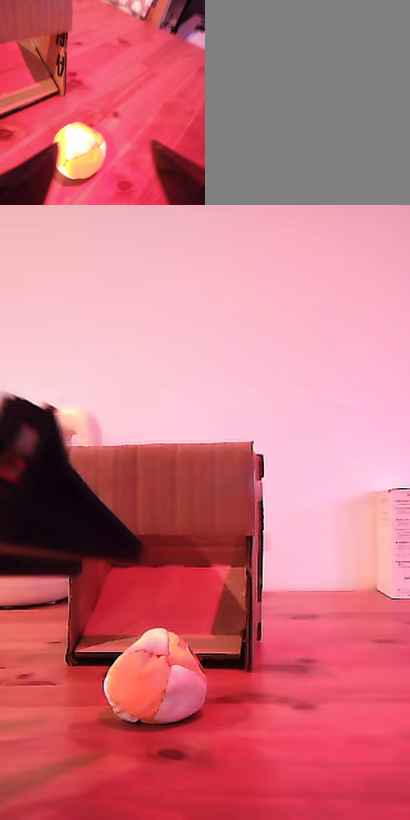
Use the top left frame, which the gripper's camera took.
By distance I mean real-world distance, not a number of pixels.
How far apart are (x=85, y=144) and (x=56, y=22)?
0.134 meters

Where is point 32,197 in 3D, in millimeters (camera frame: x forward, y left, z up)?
(90, 33, -45)

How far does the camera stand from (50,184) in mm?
112

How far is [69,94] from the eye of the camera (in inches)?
11.66

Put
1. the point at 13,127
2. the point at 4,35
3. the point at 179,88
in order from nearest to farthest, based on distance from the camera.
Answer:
the point at 4,35, the point at 13,127, the point at 179,88

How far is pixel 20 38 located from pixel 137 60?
25.9 centimetres

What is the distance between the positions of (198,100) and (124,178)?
205 mm

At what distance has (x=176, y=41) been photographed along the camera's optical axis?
0.492m

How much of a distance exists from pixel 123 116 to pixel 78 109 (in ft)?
0.221

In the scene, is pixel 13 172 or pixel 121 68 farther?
pixel 121 68

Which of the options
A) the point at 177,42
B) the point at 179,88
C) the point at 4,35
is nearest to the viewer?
the point at 4,35

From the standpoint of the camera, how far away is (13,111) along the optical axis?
256mm

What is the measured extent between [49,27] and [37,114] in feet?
0.372

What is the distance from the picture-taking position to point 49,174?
11.0cm

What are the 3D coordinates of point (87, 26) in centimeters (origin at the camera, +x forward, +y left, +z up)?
(47.2, 3.6, 18.6)

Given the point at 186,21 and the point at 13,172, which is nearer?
the point at 13,172

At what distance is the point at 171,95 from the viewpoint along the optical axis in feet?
1.100

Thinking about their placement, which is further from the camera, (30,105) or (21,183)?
(30,105)

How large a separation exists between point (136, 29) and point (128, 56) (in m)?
0.138

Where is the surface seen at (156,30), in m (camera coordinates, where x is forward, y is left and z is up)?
(0.520, -0.143, 0.191)

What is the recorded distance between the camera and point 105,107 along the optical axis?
29.0cm

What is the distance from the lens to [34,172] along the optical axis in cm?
9.2

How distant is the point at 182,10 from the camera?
938mm
